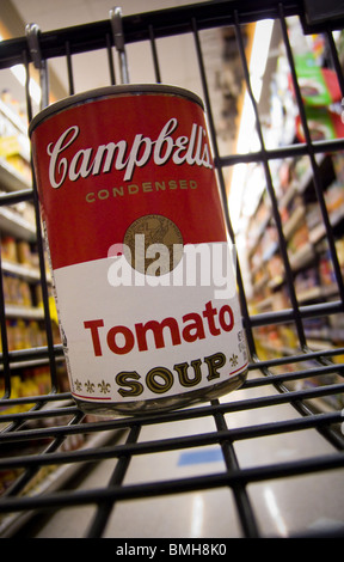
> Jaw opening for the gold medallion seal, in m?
0.020 m
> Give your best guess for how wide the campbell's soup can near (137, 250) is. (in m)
0.061 m
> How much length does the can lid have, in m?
0.057 m
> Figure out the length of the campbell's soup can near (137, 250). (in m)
0.111 m
